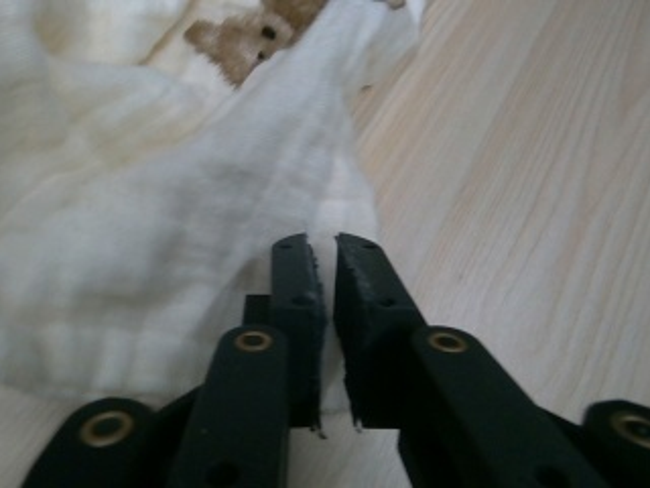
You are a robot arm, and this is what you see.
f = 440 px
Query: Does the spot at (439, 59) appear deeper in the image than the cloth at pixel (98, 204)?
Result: yep
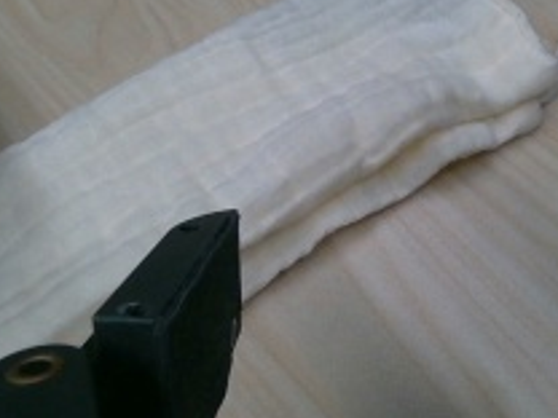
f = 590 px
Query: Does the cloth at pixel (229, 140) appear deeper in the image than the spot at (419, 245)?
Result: yep
